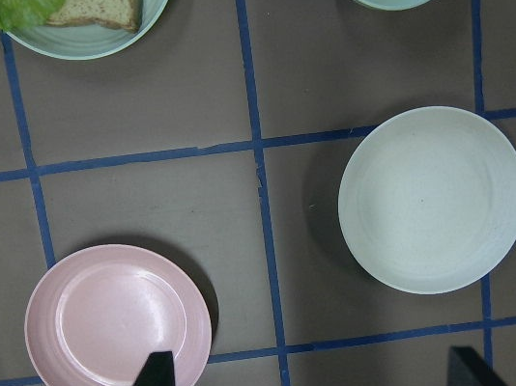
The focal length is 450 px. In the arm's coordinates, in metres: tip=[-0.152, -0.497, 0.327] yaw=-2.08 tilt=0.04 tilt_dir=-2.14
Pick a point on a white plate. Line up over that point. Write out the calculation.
White plate: at (432, 189)
Going straight down, the gripper lands at: (275, 215)
Error right in the picture ~ 0.173 m
Error up in the picture ~ 0.025 m
Picture right, in the arm's axes = (cos(yaw), sin(yaw)) = (cos(-2.08), sin(-2.08)) = (-0.487, -0.873)
Picture up, in the arm's axes = (-sin(yaw), cos(yaw)) = (0.873, -0.487)
Move = error right * picture right + error up * picture up = 0.173 * (-0.487, -0.873) + 0.025 * (0.873, -0.487) = (-0.062, -0.163) m
New position = tip + move = (-0.152, -0.497) + (-0.062, -0.163) = (-0.214, -0.660) m
Length of the move = sqrt((-0.062)**2 + (-0.163)**2) = 0.174 m
Lined up already (within 0.02 m)? 0.174 >= 0.02, so no
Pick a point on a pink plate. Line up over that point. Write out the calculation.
Pink plate: at (114, 303)
Going straight down, the gripper lands at: (275, 215)
Error right in the picture ~ -0.184 m
Error up in the picture ~ -0.097 m
Picture right, in the arm's axes = (cos(yaw), sin(yaw)) = (cos(-2.08), sin(-2.08)) = (-0.487, -0.873)
Picture up, in the arm's axes = (-sin(yaw), cos(yaw)) = (0.873, -0.487)
Move = error right * picture right + error up * picture up = -0.184 * (-0.487, -0.873) + (-0.097) * (0.873, -0.487) = (0.005, 0.208) m
New position = tip + move = (-0.152, -0.497) + (0.005, 0.208) = (-0.147, -0.289) m
Length of the move = sqrt(0.005**2 + 0.208**2) = 0.208 m
Lined up already (within 0.02 m)? 0.208 >= 0.02, so no
